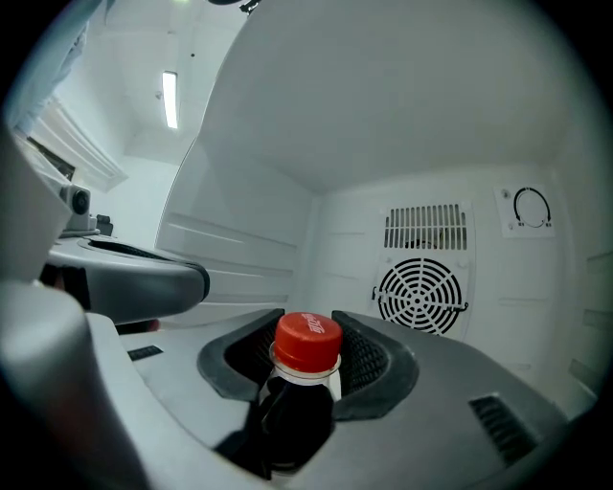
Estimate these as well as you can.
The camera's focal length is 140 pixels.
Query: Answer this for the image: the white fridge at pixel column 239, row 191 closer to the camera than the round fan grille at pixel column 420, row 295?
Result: No
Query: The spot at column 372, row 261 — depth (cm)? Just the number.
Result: 17.5
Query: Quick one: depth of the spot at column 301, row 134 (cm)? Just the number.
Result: 12.6
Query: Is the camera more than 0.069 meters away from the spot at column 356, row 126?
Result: Yes
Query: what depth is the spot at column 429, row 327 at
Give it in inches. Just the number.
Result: 4.3
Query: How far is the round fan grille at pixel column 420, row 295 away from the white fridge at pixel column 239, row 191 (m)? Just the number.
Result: 0.245
